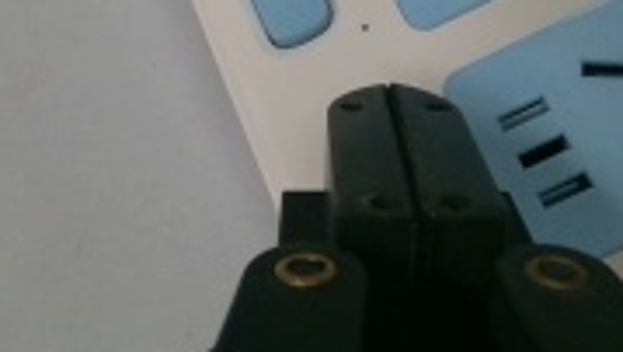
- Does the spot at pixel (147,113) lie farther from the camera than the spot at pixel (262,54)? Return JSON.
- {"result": true}
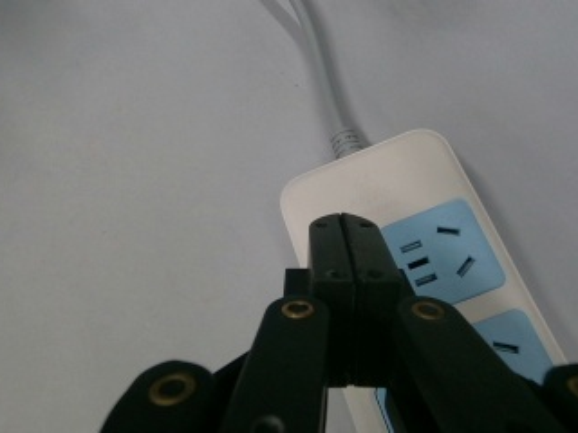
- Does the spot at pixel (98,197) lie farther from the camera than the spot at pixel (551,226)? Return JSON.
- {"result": true}
